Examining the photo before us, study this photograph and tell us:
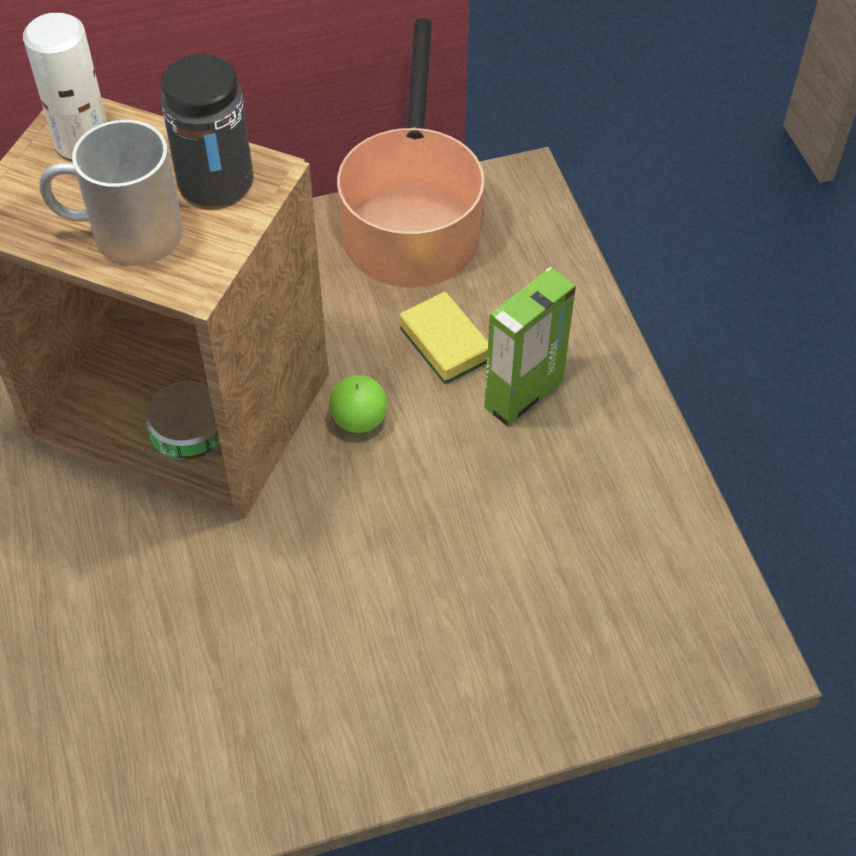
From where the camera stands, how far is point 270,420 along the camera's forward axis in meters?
1.459

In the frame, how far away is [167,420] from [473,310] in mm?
384

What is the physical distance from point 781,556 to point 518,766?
1200 millimetres

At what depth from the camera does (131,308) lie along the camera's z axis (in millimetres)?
1633

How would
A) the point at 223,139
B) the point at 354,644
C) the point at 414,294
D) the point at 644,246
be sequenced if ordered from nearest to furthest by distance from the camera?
1. the point at 223,139
2. the point at 354,644
3. the point at 414,294
4. the point at 644,246

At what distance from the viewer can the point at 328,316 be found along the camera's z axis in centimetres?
164.4

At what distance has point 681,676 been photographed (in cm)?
138.4

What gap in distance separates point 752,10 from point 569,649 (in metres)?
2.250

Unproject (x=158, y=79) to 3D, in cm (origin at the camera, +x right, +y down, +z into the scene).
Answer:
(-37.8, -48.9, 198.9)

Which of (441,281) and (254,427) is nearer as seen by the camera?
(254,427)

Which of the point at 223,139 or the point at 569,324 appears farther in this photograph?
the point at 569,324

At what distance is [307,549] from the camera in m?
1.465

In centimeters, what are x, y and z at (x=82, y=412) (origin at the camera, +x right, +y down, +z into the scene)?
(-37.7, -1.7, 154.9)

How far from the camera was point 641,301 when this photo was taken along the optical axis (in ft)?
8.964

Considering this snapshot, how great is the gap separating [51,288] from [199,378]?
194 millimetres

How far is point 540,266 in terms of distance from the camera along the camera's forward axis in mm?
1688

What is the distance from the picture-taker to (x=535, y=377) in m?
1.525
